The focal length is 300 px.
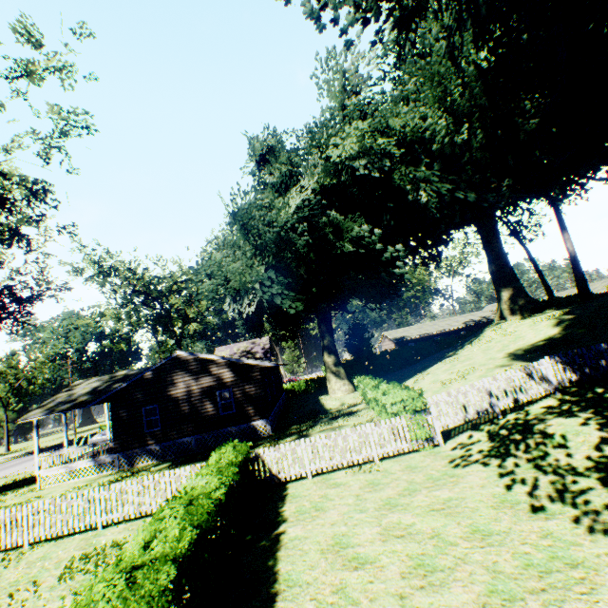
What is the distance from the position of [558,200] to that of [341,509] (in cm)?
2414

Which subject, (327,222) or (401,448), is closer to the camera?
(401,448)

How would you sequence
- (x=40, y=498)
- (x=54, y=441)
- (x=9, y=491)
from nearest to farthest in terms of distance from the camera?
(x=40, y=498)
(x=9, y=491)
(x=54, y=441)

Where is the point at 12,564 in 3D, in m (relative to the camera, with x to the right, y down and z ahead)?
(-9.08, 8.13, 9.48)

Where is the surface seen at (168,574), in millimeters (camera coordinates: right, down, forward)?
(-2056, 4105, 4617)

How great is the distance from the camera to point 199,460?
57.5 feet

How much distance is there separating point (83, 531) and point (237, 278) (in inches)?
723

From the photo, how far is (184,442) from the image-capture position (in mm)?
20062

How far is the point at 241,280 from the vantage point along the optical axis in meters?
25.0

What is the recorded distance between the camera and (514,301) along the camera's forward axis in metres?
26.5

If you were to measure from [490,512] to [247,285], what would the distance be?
22.8 meters

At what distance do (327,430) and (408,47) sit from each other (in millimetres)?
21893

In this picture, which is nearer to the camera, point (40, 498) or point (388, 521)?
point (388, 521)

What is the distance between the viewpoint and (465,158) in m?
23.1

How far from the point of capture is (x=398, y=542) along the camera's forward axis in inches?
253

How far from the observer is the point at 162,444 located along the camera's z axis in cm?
1984

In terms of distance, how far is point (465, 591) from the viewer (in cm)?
489

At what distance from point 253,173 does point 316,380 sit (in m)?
28.9

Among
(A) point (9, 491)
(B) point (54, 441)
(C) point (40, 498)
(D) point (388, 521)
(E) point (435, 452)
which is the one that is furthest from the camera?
(B) point (54, 441)

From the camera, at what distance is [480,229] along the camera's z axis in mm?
28125

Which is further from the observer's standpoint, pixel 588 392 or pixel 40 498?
pixel 40 498

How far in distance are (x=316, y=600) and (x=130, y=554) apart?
328 centimetres

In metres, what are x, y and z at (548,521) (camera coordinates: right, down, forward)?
(4.89, 4.34, 6.08)
